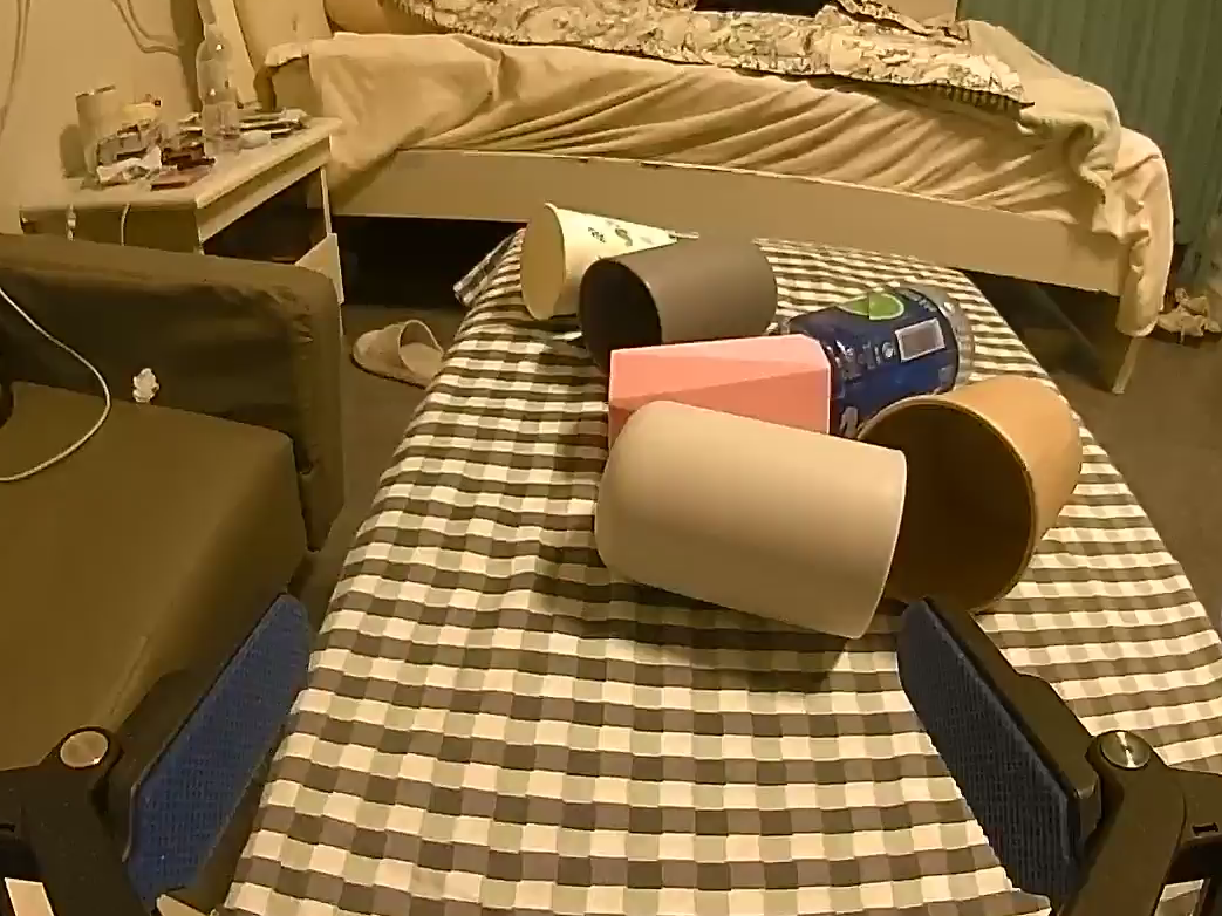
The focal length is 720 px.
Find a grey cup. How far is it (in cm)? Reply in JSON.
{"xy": [676, 302], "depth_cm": 35.8}
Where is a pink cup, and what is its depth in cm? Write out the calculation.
Pixel: (723, 384)
Endpoints: (608, 393), (830, 382)
Span in the image = sqrt((830 - 608)^2 + (393 - 382)^2) = 222 px
Actual span ≈ 9.4 cm
Distance = focal length * actual span / span in the image = 720 * 9.4 / 222 = 30.5 cm
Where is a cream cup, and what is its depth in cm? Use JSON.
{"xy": [752, 517], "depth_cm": 22.8}
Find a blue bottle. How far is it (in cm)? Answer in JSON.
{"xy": [887, 341], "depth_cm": 32.4}
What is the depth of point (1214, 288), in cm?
179.4
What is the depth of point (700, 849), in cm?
18.0
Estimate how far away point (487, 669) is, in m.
0.232
